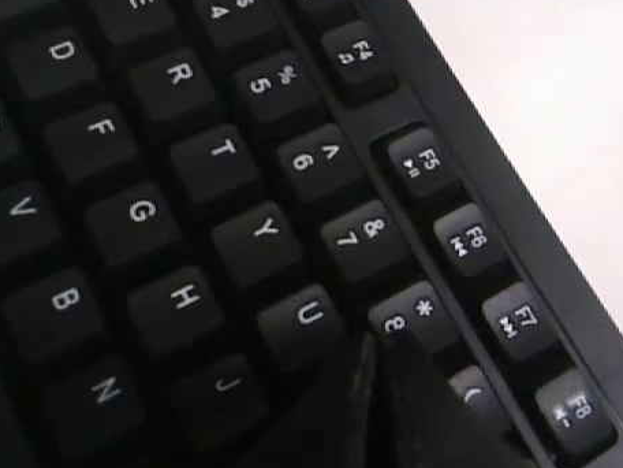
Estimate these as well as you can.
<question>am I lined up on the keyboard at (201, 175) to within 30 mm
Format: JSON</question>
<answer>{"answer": false}</answer>
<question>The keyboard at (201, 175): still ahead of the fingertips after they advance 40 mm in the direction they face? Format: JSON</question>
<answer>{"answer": false}</answer>
